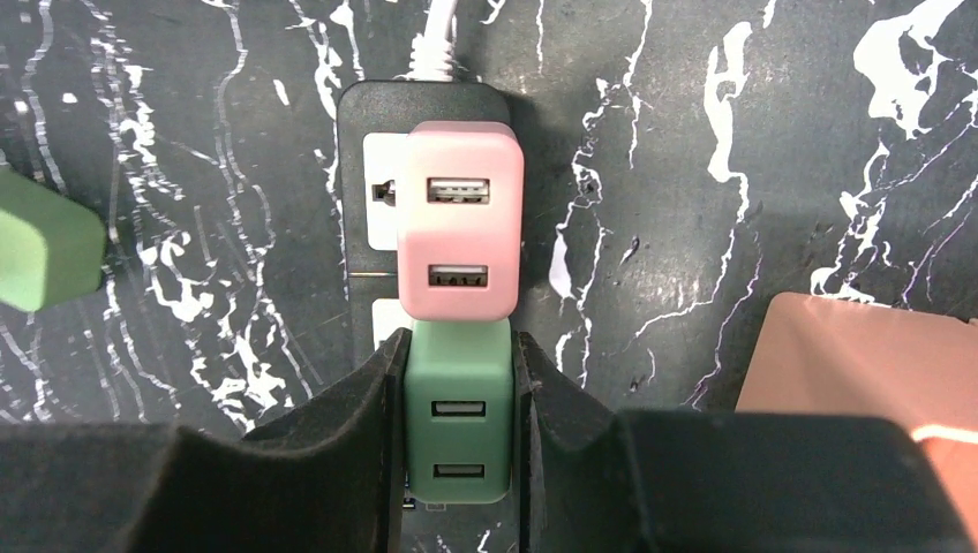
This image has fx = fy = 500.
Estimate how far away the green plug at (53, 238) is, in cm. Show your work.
Real span ≈ 5.2 cm
Opposite edges: (53, 191), (53, 304)
Span in pixels = 304 - 191 = 113 px
Distance = focal length × real span / span in pixels = 500 × 5.2 / 113 = 23.0 cm
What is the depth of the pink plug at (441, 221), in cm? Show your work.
Real span ≈ 2.5 cm
Opposite edges: (398, 221), (520, 221)
Span in pixels = 520 - 398 = 122 px
Distance = focal length × real span / span in pixels = 500 × 2.5 / 122 = 10.2 cm
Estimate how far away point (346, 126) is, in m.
0.139
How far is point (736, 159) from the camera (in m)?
0.179
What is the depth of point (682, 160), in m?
0.182
